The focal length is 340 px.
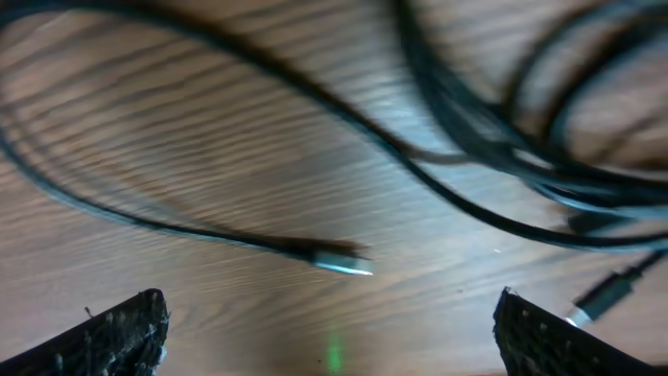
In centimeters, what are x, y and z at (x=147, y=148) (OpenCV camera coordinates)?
(-7.3, -1.5, 13.1)

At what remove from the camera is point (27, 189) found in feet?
0.496

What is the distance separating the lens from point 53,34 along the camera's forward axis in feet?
0.333

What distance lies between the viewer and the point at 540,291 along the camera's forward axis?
0.199m

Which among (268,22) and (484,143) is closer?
(268,22)

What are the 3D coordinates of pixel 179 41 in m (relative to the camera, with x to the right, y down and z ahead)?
(-0.047, -0.044, 0.102)

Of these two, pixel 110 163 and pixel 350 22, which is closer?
pixel 350 22

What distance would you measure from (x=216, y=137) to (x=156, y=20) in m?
0.042

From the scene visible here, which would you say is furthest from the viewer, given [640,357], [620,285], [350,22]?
[640,357]

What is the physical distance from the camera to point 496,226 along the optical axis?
6.21 inches

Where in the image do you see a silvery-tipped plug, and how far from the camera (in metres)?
[339,259], 0.178 metres

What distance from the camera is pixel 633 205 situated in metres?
0.141

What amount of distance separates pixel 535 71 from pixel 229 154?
4.32 inches

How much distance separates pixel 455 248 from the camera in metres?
0.171

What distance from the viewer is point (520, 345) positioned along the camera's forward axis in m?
0.083

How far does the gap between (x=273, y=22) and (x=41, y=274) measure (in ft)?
0.720

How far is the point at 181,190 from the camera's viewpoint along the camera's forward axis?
148 mm

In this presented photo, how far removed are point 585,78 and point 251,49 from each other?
4.10 inches
